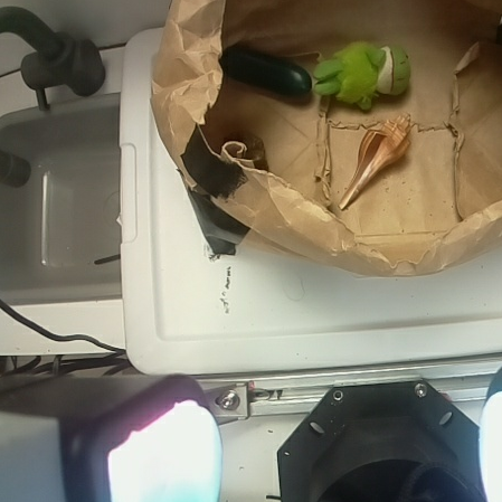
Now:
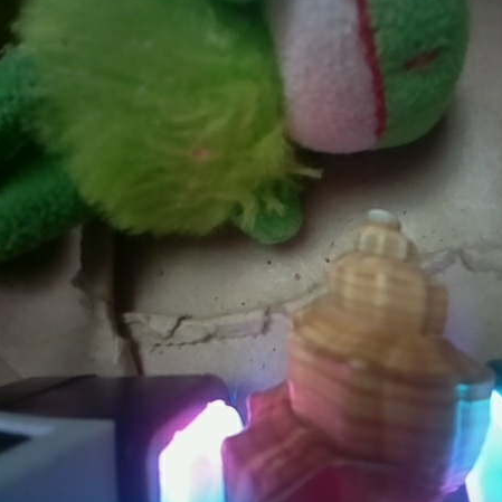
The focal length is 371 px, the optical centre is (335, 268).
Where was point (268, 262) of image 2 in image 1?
[361, 114]
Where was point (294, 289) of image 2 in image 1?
[365, 121]
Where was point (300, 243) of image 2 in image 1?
[369, 111]
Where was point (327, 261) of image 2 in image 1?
[373, 117]
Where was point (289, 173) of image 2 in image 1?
[373, 94]
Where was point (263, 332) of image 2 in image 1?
[357, 129]
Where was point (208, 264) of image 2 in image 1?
[347, 112]
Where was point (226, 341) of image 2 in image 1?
[348, 129]
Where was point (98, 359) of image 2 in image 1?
[319, 126]
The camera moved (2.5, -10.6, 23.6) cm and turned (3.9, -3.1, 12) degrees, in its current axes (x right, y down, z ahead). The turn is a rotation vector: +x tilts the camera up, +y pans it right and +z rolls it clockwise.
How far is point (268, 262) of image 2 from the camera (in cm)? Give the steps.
Same point in image 1: (361, 114)
Lens distortion: small
With the camera's turn undone = (361, 114) rotated by (-3.9, 3.1, -12) degrees = (351, 138)
Parallax in y = 138 - 262 = -124 px
Pixels from centre = 138 - 268 = -130 px
Depth = (focal length * move down - pixels from centre * move ahead) / parallax = (371 * (-10.6) - (-130) * 23.6) / (-124) = (-3932.6 - (-3068)) / (-124) = -864.6 / (-124) = 7.0 cm
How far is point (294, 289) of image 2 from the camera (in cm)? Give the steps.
Same point in image 1: (365, 121)
Lens distortion: small
With the camera's turn undone = (365, 121) rotated by (-3.9, 3.1, -12) degrees = (356, 144)
Parallax in y = 144 - 289 = -145 px
Pixels from centre = 144 - 268 = -124 px
Depth = (focal length * move down - pixels from centre * move ahead) / parallax = (371 * (-10.6) - (-124) * 23.6) / (-145) = (-3932.6 - (-2926.4)) / (-145) = -1006.2 / (-145) = 6.9 cm
